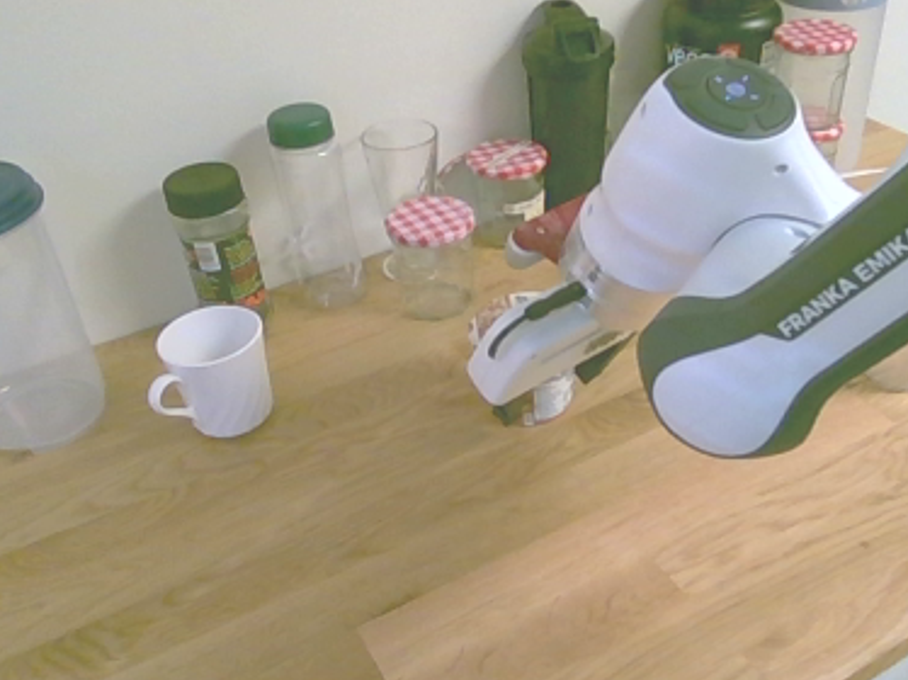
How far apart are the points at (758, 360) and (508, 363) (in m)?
0.203
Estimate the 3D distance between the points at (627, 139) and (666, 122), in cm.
3.5
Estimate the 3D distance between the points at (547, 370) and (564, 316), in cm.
5.3
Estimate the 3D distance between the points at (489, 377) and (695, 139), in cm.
21.9
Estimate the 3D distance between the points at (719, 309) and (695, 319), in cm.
1.5
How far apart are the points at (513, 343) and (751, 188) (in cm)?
17.9
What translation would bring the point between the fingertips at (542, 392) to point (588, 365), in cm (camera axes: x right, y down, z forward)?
3.8, -2.2, 0.5
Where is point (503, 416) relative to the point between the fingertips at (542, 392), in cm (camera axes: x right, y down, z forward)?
-3.2, 1.8, -3.4
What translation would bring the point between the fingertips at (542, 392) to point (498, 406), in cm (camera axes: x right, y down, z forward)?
-3.5, 1.0, -3.7
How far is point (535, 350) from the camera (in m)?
0.604
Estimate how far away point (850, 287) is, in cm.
40.5
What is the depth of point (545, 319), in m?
0.608
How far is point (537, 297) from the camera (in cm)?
62.0
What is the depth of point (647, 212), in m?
0.532
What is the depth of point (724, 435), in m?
0.479
